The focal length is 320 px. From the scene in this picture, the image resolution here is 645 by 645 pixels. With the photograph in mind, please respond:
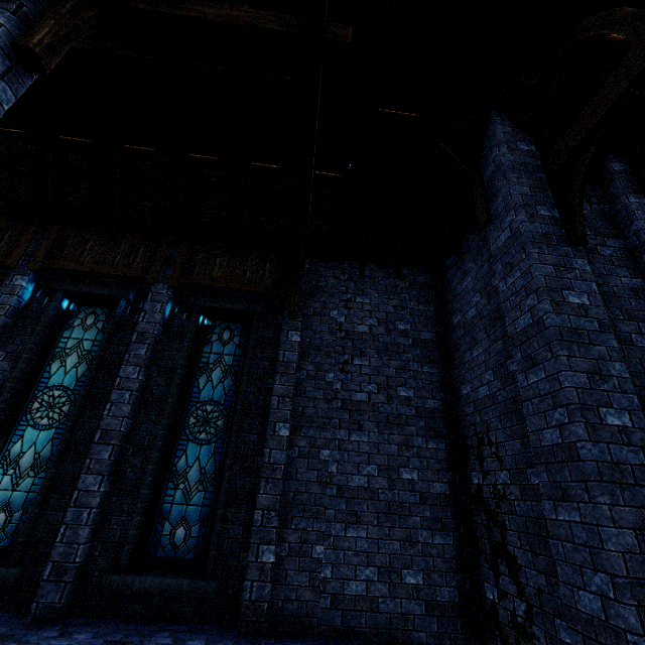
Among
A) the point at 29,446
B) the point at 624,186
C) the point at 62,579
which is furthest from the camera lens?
the point at 29,446

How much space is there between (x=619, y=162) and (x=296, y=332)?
6518mm

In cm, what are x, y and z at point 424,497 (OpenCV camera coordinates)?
(187, 320, 589)

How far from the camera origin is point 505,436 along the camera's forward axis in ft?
16.1

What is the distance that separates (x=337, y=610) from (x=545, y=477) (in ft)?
12.6

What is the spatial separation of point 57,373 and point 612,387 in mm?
9203

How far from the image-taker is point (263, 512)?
18.0 ft

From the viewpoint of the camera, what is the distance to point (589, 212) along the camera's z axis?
17.4 ft

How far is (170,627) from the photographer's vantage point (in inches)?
189

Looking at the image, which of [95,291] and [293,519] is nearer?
[293,519]

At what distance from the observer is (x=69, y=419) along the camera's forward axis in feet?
19.6

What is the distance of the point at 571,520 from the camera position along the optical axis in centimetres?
330

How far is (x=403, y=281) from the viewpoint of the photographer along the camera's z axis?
8.00 metres

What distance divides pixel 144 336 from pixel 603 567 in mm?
7510

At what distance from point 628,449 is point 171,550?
21.9 feet

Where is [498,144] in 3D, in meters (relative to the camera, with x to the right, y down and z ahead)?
(3.01, -3.04, 5.51)

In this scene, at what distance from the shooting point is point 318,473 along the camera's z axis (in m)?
5.90

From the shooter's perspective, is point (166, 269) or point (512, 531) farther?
point (166, 269)

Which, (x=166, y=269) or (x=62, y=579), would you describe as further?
(x=166, y=269)

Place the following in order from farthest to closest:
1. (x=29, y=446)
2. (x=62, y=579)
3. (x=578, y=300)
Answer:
(x=29, y=446) > (x=62, y=579) > (x=578, y=300)

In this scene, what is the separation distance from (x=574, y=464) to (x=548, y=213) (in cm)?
346

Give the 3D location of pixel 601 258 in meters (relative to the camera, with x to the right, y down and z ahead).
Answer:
(4.19, -0.96, 4.85)

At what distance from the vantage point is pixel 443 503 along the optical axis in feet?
19.3
